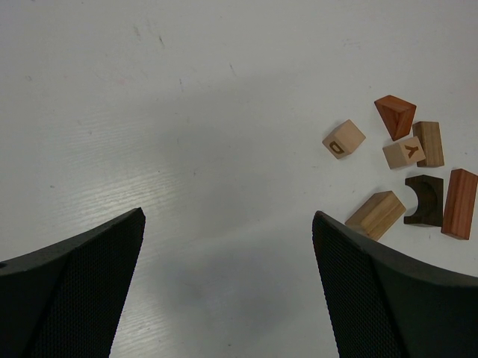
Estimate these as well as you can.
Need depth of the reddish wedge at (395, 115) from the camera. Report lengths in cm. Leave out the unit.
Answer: 36.5
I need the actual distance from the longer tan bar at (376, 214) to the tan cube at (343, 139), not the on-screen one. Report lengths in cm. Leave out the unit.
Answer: 9.2
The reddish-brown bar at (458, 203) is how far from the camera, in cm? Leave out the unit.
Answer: 37.4
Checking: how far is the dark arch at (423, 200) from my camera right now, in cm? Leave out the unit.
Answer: 36.7
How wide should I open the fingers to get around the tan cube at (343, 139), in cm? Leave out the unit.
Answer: 4.0
